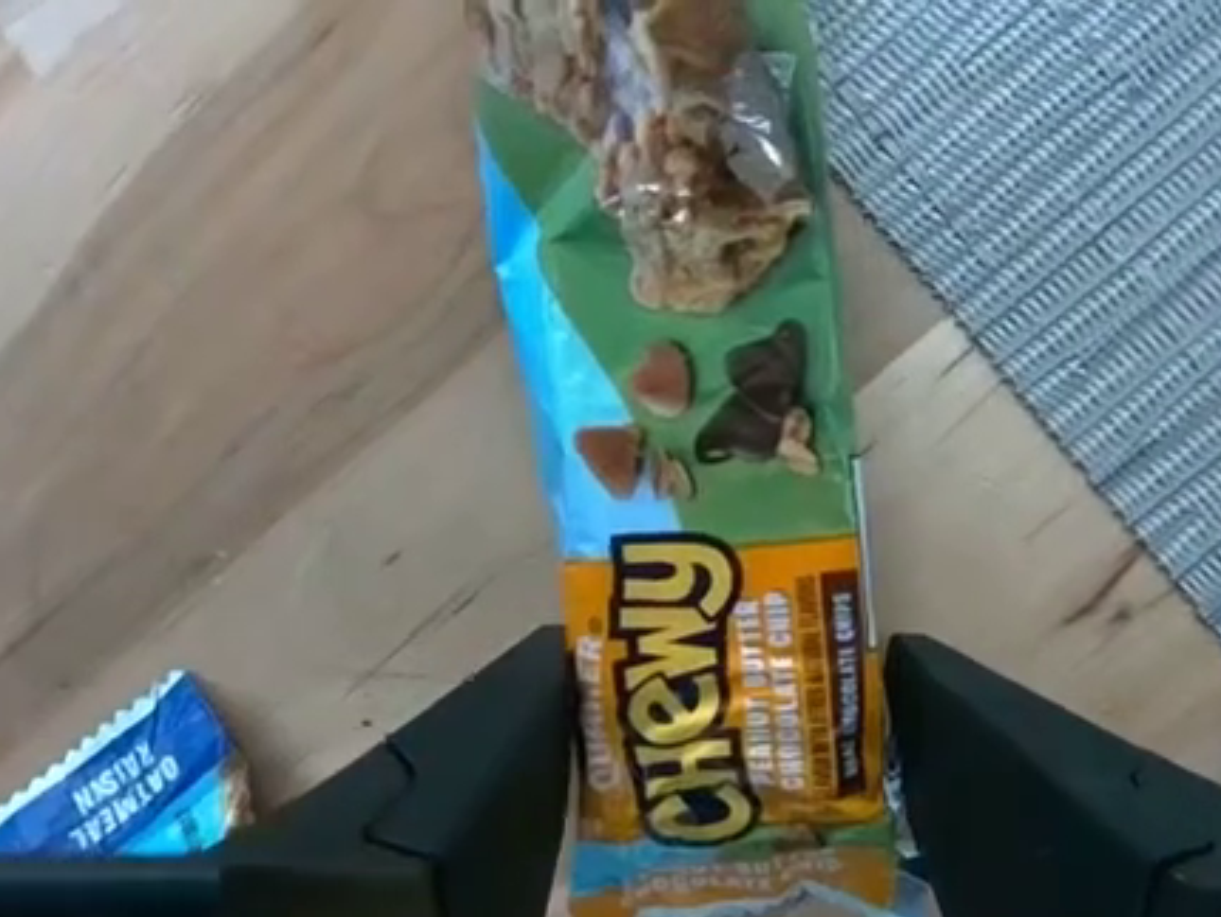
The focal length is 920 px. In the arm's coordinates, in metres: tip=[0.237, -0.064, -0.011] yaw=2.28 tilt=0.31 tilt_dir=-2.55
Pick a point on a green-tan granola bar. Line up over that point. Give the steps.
Green-tan granola bar: pixel (699, 427)
Where the gripper would land: (748, 680)
Offset right in the image ≈ -0.006 m
Offset up in the image ≈ 0.029 m
Image right, in the arm's axes = (cos(yaw), sin(yaw)) = (cos(2.28), sin(2.28)) = (-0.651, 0.759)
Image up, in the arm's axes = (-sin(yaw), cos(yaw)) = (-0.759, -0.651)
Move = offset right × image right + offset up × image up = -0.006 × (-0.651, 0.759) + 0.029 × (-0.759, -0.651) = (-0.018, -0.023) m
New position = tip + move = (0.237, -0.064) + (-0.018, -0.023) = (0.219, -0.087) m
Length of the move = √((-0.018)² + (-0.023)²) = 0.029 m
Already lined up (within 0.02 m)? 0.029 ≥ 0.02, so no
